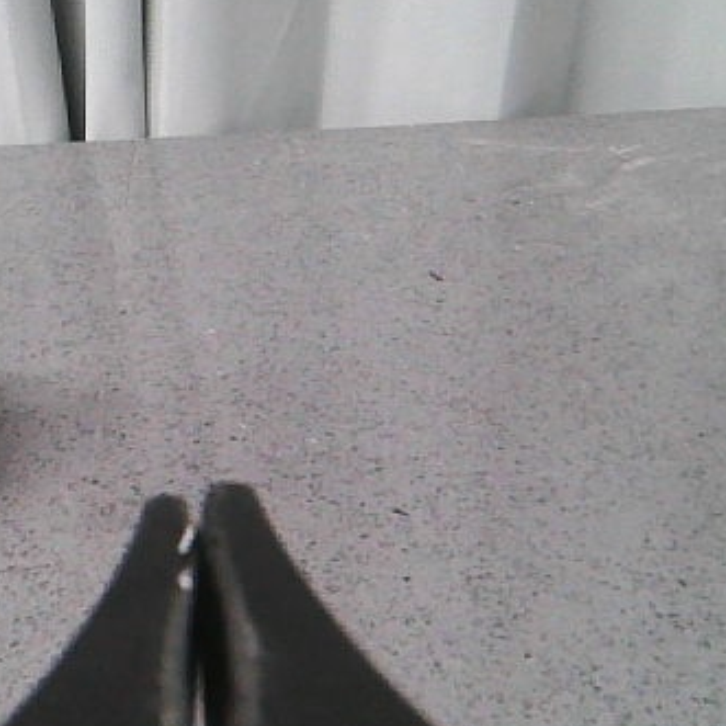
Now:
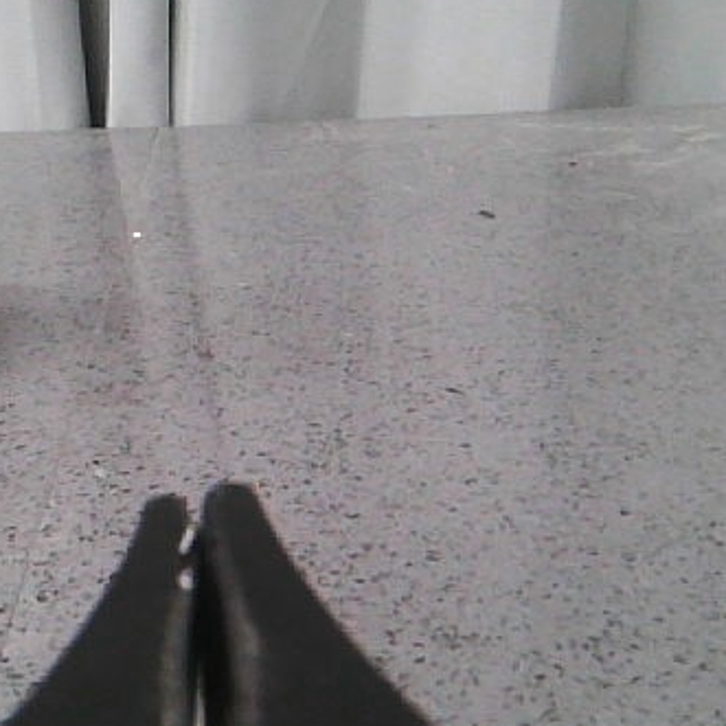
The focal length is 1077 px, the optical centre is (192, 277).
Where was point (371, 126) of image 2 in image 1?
[334, 141]
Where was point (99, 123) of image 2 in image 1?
[79, 134]
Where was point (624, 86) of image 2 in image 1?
[571, 87]
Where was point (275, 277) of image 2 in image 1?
[249, 362]
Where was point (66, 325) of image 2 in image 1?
[70, 429]
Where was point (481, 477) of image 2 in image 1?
[417, 615]
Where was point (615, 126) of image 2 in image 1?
[558, 144]
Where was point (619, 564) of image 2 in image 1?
[519, 713]
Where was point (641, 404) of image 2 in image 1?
[551, 529]
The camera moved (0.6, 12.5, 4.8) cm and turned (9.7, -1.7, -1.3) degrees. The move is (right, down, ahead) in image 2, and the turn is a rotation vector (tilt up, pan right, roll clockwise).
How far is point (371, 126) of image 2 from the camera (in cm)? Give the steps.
Same point in image 1: (334, 141)
Lens distortion: small
Corrected for the turn = (334, 141) rotated by (-9.7, 1.7, 1.3) degrees = (367, 327)
Parallax in y = 327 − 126 = 201 px
Pixels from centre = 327 − 277 = 50 px
Depth = (focal length × move down − pixels from centre × move ahead) ÷ parallax = (1077 × 12.5 − 50 × 4.8) ÷ 201 = (13462.5 − 240) ÷ 201 = 13222.5 ÷ 201 = 65.8 cm
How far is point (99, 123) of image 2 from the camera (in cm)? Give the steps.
Same point in image 1: (79, 134)
Lens distortion: small
Corrected for the turn = (79, 134) rotated by (-9.7, 1.7, 1.3) degrees = (113, 315)
Parallax in y = 315 − 123 = 192 px
Pixels from centre = 315 − 277 = 38 px
Depth = (focal length × move down − pixels from centre × move ahead) ÷ parallax = (1077 × 12.5 − 38 × 4.8) ÷ 192 = (13462.5 − 182.4) ÷ 192 = 13280.1 ÷ 192 = 69.2 cm
